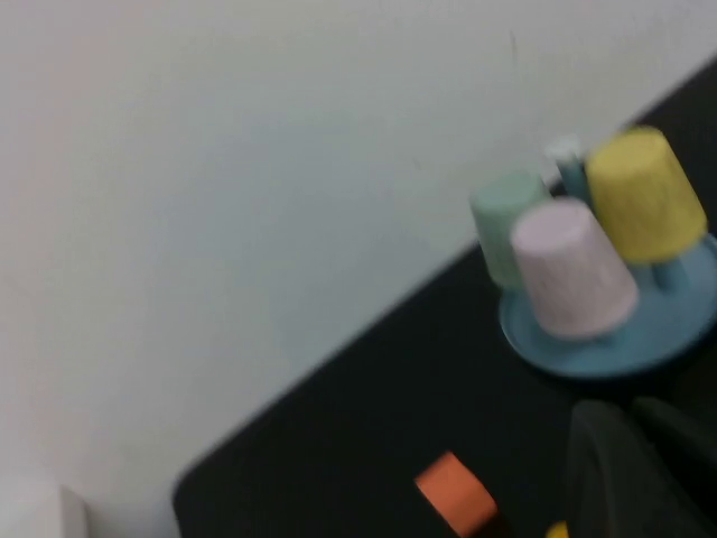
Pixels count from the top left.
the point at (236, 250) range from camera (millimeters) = 688
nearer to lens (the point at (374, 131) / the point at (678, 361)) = point at (678, 361)
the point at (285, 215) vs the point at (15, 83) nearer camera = point at (15, 83)
